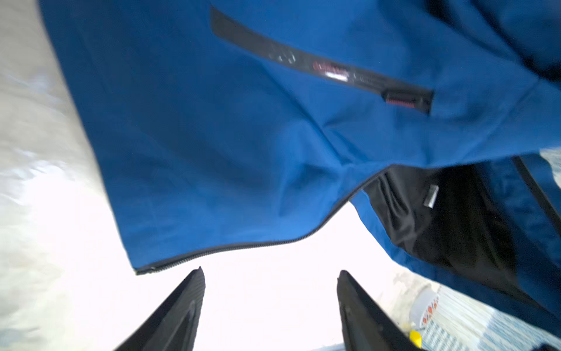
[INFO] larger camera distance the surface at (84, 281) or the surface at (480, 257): the surface at (480, 257)
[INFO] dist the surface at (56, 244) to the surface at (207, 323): 5.3 inches
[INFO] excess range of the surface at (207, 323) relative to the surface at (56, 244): 2.7 inches
